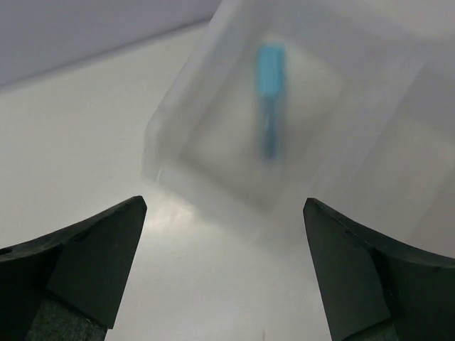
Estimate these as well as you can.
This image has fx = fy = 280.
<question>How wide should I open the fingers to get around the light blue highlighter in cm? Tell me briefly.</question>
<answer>2.0cm, roughly.</answer>
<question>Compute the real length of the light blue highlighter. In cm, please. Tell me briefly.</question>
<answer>I'd say 10.4cm.</answer>
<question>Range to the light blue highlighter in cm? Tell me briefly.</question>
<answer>24.9cm, roughly.</answer>
